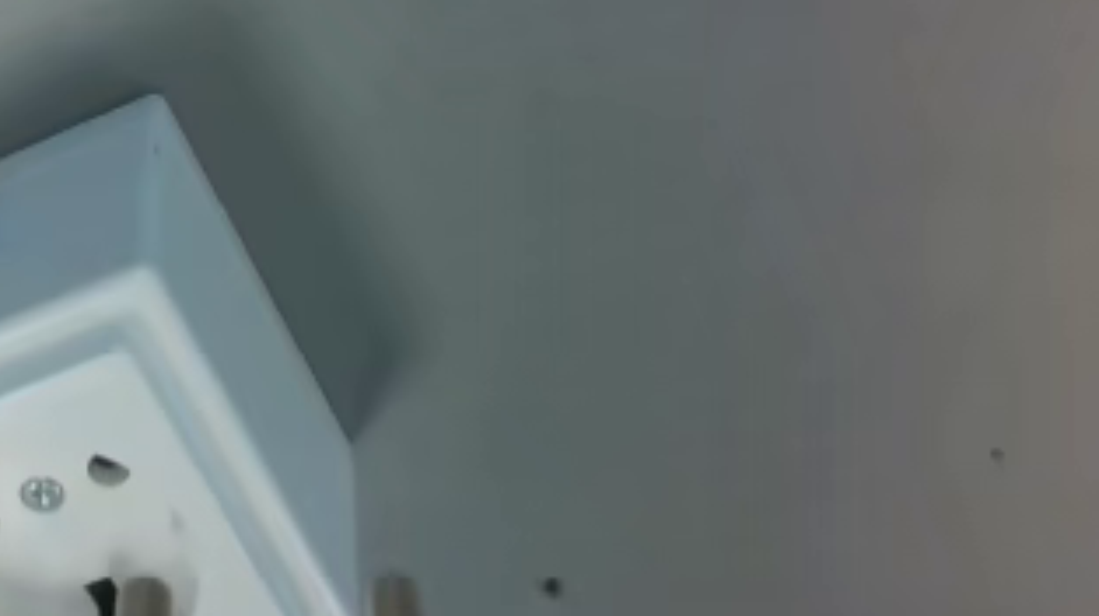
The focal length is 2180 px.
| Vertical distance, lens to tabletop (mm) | 257 |
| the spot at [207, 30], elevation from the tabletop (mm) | 0 |
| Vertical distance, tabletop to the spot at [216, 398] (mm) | 45 |
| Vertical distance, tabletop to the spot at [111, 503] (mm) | 33 |
